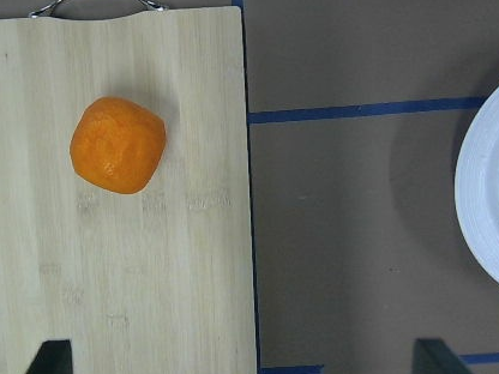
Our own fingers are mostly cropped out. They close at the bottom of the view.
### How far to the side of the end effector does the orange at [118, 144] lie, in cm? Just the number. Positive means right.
-6.9

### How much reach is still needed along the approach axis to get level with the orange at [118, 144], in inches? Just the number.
9.9

